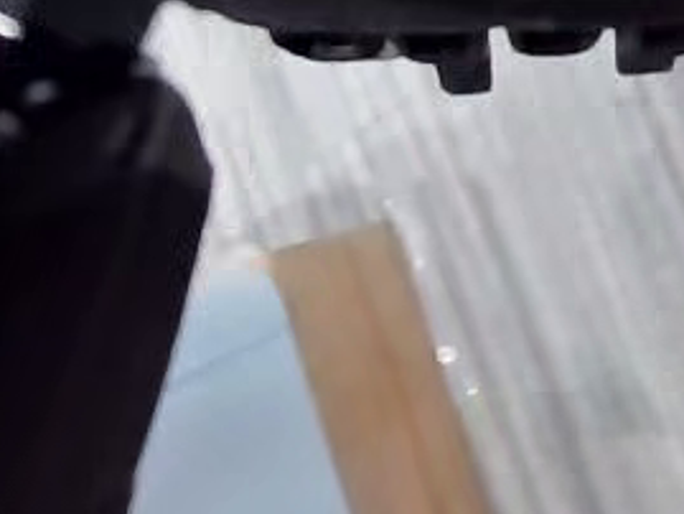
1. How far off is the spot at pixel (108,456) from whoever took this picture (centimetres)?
about 6.5 centimetres
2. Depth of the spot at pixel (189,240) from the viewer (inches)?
about 2.6 inches
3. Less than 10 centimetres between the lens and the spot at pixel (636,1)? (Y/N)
Y
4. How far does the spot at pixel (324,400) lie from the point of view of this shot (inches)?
about 43.7 inches
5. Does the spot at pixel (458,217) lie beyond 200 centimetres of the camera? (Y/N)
N
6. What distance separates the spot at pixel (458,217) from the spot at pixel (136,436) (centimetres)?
about 96.2 centimetres
